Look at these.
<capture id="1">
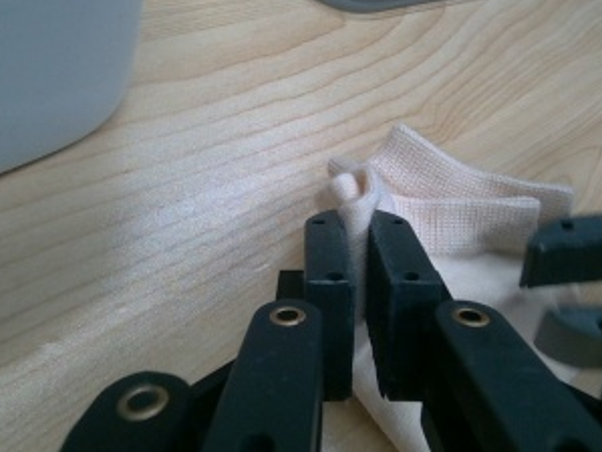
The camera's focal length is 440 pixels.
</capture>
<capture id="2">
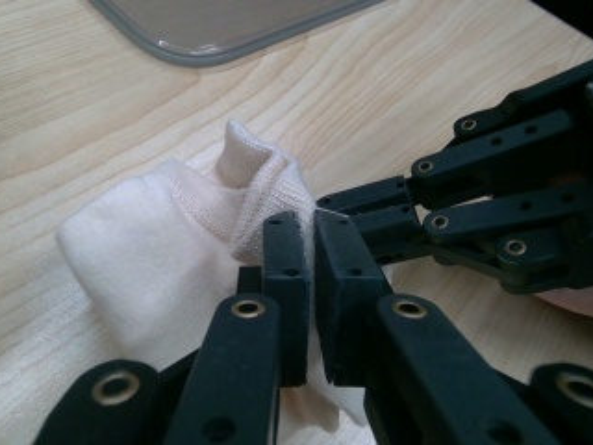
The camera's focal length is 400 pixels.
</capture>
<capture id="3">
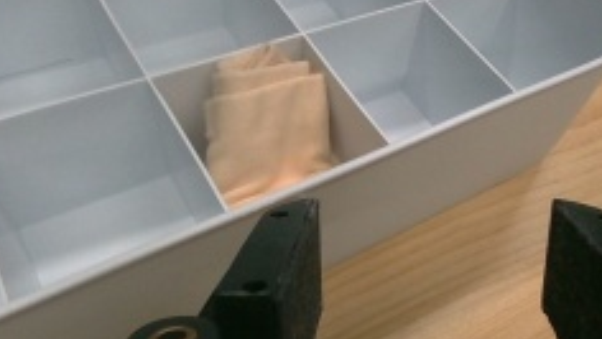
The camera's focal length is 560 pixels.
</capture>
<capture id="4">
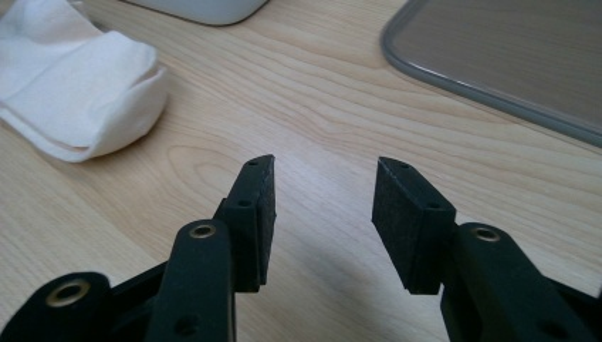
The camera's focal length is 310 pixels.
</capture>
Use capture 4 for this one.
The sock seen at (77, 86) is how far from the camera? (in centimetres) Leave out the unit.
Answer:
18.5
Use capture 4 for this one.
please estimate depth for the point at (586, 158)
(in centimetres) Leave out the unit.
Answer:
15.1
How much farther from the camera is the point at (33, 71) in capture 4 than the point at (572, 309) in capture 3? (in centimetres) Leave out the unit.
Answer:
11.1
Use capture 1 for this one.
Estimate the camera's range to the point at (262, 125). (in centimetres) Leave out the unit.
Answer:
15.3
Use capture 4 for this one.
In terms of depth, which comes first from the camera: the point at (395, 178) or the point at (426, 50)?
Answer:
point at (395, 178)
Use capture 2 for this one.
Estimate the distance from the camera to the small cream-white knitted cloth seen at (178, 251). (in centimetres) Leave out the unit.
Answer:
11.2
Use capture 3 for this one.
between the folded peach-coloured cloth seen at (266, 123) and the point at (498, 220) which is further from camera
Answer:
point at (498, 220)
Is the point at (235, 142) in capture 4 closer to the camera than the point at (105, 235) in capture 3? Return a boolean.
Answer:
true
